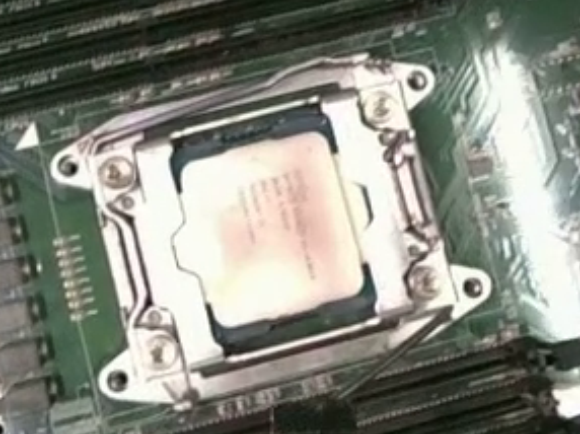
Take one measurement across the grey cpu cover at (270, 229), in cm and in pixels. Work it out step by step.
Real size ≈ 8.3 cm
Edge pixels: (114, 274), (426, 186)
Size in pixels = √((426 − 114)² + (274 − 186)²) = 324 px
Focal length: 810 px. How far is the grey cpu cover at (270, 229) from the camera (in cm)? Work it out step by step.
Distance = focal length × real size / size in pixels = 810 × 8.3 / 324 = 20.8 cm
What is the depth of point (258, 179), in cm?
20.2
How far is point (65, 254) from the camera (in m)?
0.21
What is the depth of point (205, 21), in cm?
21.3
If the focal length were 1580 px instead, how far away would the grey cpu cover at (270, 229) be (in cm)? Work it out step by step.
Distance = focal length × real size / size in pixels = 1580 × 8.3 / 324 = 40.5 cm
